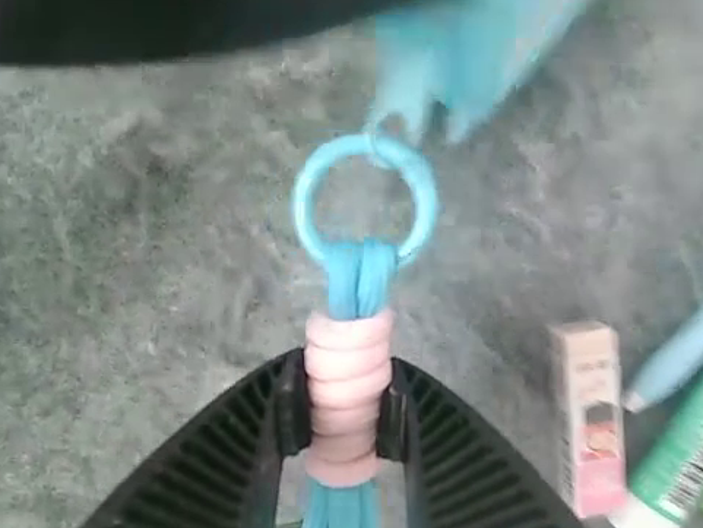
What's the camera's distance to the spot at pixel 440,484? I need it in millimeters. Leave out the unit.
98
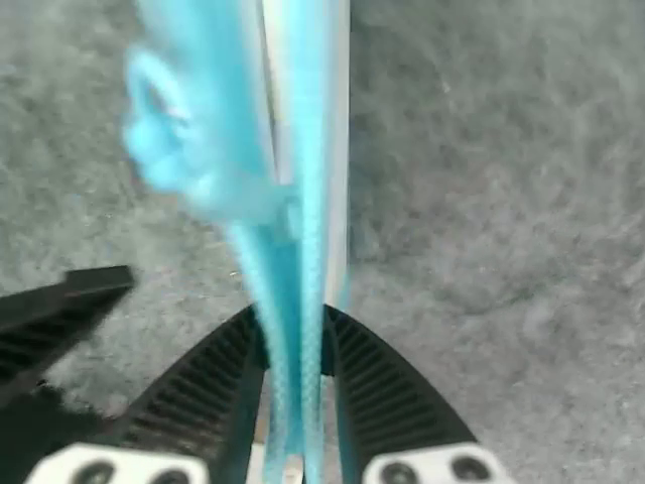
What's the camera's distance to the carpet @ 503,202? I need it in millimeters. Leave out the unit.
207
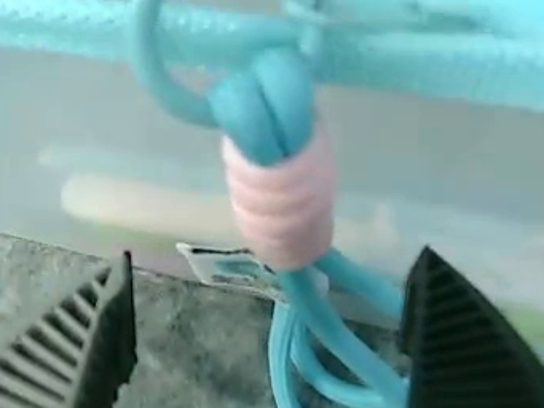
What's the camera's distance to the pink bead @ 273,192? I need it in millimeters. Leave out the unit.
93
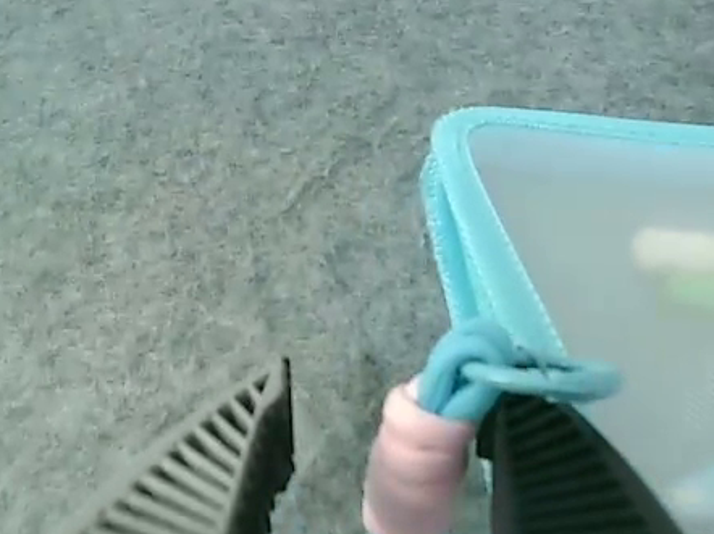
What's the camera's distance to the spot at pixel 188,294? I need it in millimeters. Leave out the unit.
249
